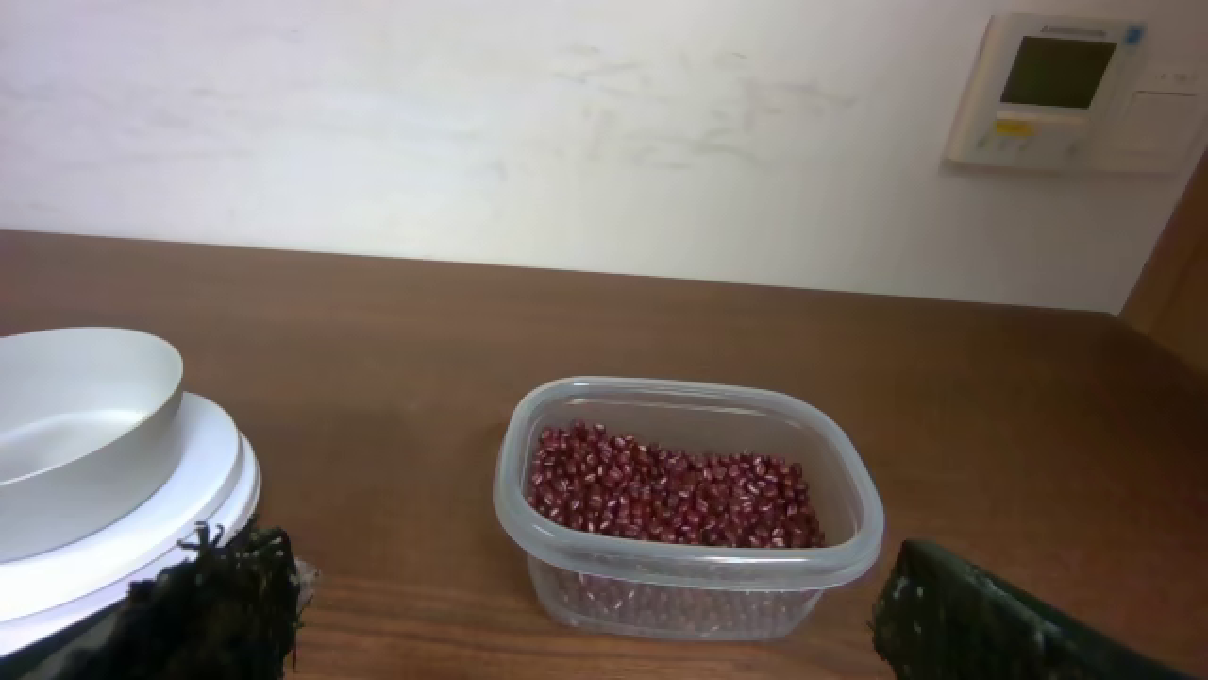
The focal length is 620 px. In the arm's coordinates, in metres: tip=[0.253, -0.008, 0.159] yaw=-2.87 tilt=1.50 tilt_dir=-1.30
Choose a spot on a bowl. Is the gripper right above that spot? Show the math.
Bowl: at (89, 378)
Going straight down, the gripper lands: below the picture
Error right in the picture ≈ -0.248 m
Error up in the picture ≈ 0.186 m
Picture right, in the arm's axes = (cos(yaw), sin(yaw)) = (cos(-2.87), sin(-2.87)) = (-0.963, -0.268)
Picture up, in the arm's axes = (-sin(yaw), cos(yaw)) = (0.268, -0.963)
Move = error right × picture right + error up × picture up = -0.248 × (-0.963, -0.268) + 0.186 × (0.268, -0.963) = (0.289, -0.113) m
New position = tip + move = (0.253, -0.008) + (0.289, -0.113) = (0.542, -0.121) m
Distance to move = √(0.289² + (-0.113)²) = 0.310 m
Lined up (within 0.02 m)? 0.310 ≥ 0.02, so no
